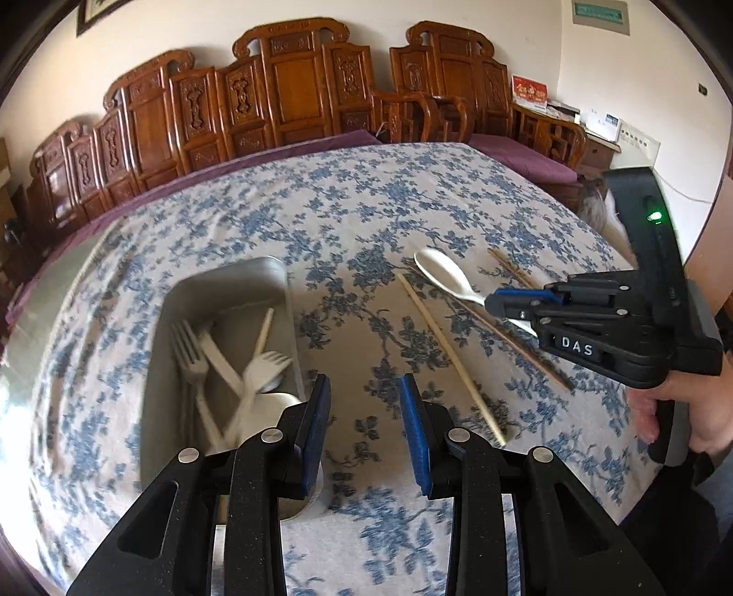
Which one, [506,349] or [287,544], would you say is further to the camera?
[506,349]

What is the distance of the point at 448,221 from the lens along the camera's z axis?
36.9cm

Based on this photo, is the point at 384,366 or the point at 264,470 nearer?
the point at 264,470

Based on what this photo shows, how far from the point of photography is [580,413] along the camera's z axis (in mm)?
181

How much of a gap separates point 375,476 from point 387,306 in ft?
0.509

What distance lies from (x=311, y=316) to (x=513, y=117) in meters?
1.653

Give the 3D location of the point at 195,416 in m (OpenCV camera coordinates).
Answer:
(-0.143, 0.088, 0.193)

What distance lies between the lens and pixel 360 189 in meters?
0.442

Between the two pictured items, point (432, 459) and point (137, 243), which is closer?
point (432, 459)

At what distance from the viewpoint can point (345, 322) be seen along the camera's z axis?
0.257 meters

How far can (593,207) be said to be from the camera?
1209 millimetres

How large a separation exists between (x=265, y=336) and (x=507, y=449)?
221mm

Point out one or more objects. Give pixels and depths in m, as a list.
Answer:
- metal fork (188, 349): 0.212 m
- metal tray (229, 284): 0.246 m
- white plastic fork (261, 367): 0.204 m

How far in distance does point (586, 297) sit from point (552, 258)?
0.660ft

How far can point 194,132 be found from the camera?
89.1 centimetres

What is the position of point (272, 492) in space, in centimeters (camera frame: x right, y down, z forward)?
(-2.5, 4.8, 6.1)

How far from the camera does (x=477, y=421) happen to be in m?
0.190

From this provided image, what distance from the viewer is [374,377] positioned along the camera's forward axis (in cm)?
21.9
